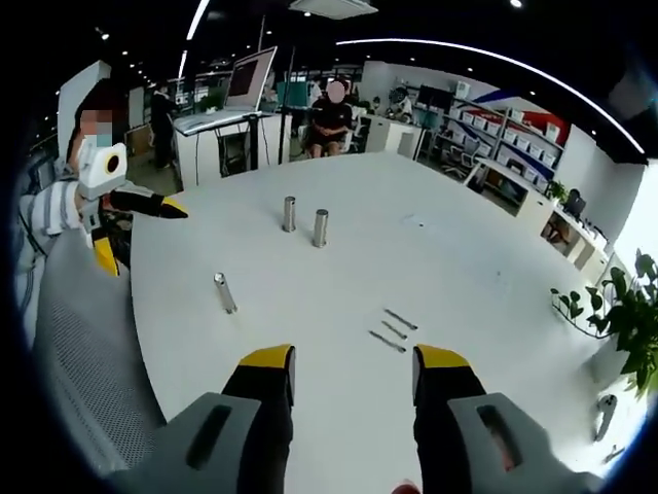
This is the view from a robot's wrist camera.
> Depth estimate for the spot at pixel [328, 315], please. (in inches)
10.8 inches or so.
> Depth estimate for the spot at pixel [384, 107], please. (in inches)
187.9 inches or so.
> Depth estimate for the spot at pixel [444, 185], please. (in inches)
31.3 inches or so.
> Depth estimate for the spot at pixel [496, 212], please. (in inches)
28.3 inches or so.
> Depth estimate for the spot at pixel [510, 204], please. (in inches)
141.8 inches or so.
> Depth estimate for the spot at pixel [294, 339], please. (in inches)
9.5 inches or so.
